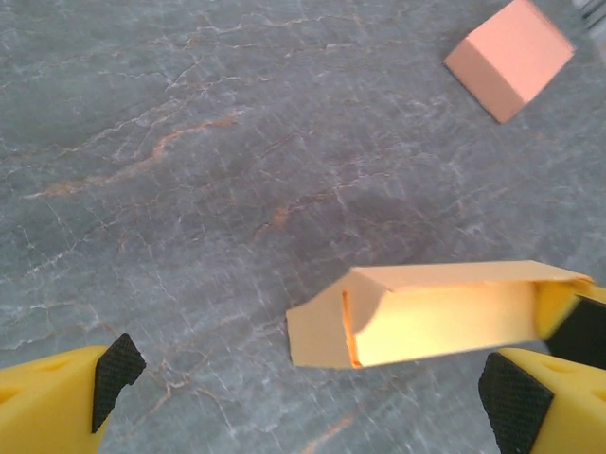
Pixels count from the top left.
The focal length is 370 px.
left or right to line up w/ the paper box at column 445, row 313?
right
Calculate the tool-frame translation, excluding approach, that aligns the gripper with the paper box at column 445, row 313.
right 8.3 cm and down 6.7 cm
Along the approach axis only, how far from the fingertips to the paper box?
10.4 cm
